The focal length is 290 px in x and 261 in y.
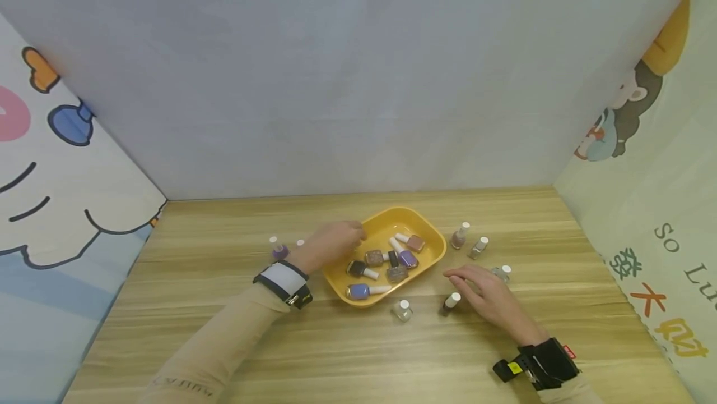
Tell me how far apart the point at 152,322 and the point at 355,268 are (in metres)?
0.387

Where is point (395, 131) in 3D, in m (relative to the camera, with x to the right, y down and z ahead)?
(0.069, -0.172, 0.619)

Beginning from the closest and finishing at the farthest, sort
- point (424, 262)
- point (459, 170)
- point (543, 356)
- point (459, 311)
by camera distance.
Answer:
point (543, 356), point (459, 311), point (424, 262), point (459, 170)

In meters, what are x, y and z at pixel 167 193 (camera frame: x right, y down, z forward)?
(-0.477, -0.026, 0.694)

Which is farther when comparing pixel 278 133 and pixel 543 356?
pixel 278 133

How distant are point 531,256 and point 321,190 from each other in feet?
1.656

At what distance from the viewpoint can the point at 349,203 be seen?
70.3 cm

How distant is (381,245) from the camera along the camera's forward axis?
623 mm

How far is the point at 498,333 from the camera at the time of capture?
51.8 cm

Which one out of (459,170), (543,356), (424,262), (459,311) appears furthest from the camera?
(459,170)

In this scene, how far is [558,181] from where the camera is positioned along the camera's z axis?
2.382 feet

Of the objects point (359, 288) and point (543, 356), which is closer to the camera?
point (543, 356)

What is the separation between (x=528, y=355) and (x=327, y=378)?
0.310 m

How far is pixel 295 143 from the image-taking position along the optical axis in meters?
0.634

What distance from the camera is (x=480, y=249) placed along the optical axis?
0.587 m

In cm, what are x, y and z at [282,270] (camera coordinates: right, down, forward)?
(-11.9, 10.9, 41.9)

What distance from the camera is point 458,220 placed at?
0.670m

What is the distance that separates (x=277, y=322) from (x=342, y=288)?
0.136 metres

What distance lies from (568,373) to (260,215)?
2.111 ft

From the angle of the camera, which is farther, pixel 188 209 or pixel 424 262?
pixel 188 209

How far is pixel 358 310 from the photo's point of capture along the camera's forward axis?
54.7cm

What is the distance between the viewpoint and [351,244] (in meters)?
0.495

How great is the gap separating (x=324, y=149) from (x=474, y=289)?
1.430ft
